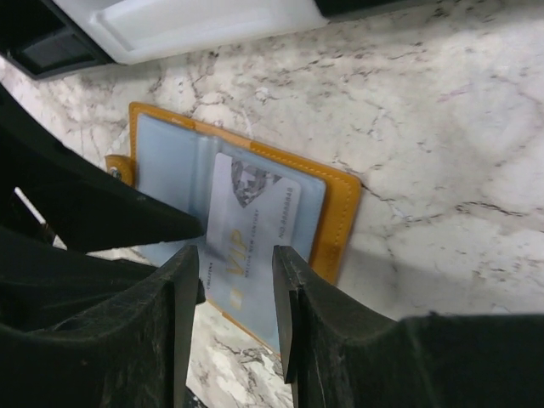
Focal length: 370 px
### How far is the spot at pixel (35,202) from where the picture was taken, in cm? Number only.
16.9

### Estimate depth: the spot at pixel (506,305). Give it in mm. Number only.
127

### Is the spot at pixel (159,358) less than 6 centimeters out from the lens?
No.

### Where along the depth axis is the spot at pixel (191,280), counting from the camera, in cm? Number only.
12.7

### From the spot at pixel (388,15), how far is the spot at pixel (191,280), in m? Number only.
0.117

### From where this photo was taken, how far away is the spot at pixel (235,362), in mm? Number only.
226

